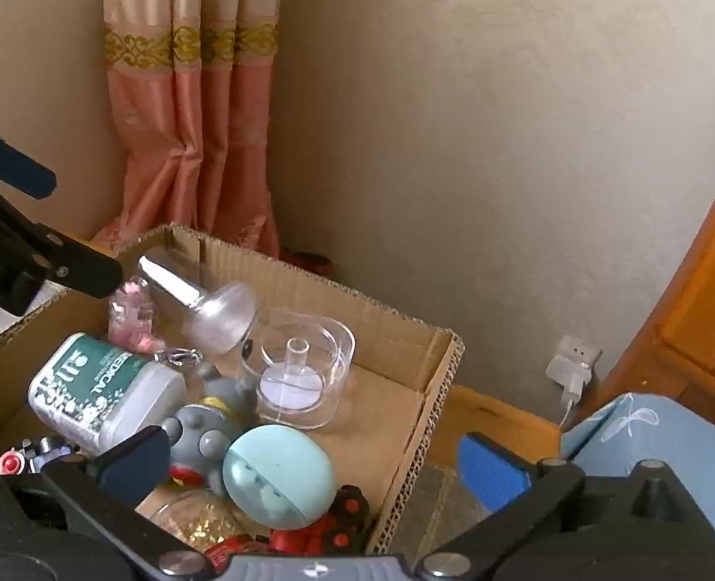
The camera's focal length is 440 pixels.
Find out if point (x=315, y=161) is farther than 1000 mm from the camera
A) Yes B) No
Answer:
B
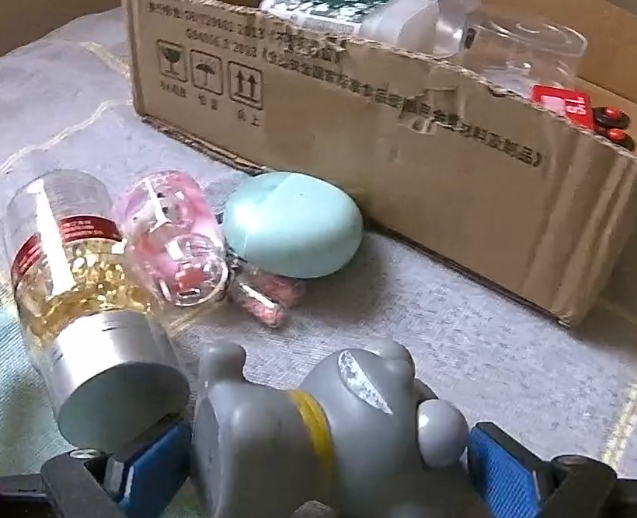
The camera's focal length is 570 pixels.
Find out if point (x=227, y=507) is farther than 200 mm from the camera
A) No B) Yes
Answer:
A
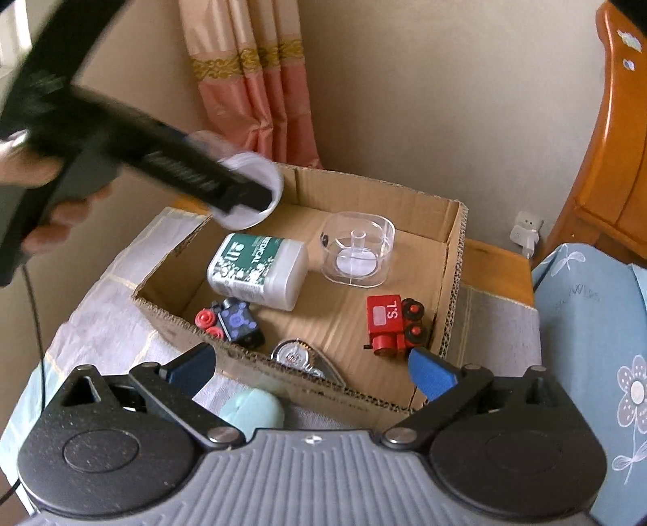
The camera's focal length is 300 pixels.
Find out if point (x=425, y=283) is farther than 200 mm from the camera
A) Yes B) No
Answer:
A
